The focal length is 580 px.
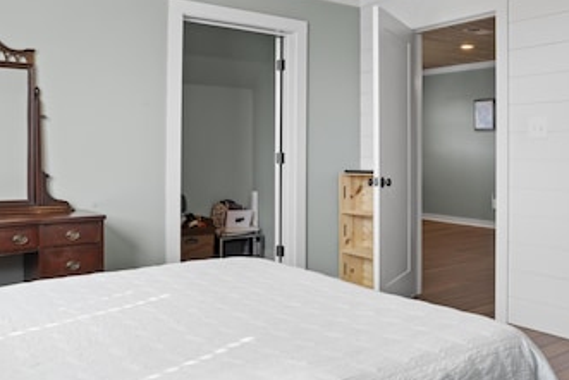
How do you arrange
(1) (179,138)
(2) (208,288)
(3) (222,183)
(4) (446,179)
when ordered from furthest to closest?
1. (4) (446,179)
2. (3) (222,183)
3. (1) (179,138)
4. (2) (208,288)

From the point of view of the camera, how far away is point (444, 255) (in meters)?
6.23

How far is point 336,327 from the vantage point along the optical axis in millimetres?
1538

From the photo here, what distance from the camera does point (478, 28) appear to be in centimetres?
575

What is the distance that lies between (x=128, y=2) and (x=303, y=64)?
1.41 m

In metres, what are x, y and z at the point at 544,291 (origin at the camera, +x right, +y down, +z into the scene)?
(1.67, 0.65, 3.62)

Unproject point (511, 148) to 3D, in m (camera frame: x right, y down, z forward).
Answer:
(1.53, -0.28, 3.77)

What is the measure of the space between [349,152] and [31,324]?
12.0 feet

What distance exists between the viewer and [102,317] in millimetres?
1728

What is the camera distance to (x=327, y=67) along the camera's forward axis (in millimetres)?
4847

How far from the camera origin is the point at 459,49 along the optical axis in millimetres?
7107

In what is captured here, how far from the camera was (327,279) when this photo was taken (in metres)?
2.13

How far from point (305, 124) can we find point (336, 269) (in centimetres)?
125

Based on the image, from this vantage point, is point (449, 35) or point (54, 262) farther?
point (449, 35)

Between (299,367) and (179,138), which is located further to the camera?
(179,138)

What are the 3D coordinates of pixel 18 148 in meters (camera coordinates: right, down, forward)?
(-1.54, -0.25, 3.63)

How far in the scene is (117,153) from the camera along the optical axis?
155 inches

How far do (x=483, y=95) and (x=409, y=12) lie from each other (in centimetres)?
409

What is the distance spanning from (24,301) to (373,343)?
112 cm

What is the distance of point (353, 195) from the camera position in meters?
4.82

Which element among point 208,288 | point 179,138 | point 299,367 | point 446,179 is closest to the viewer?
point 299,367

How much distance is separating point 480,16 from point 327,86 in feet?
4.59

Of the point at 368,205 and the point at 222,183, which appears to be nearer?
the point at 368,205
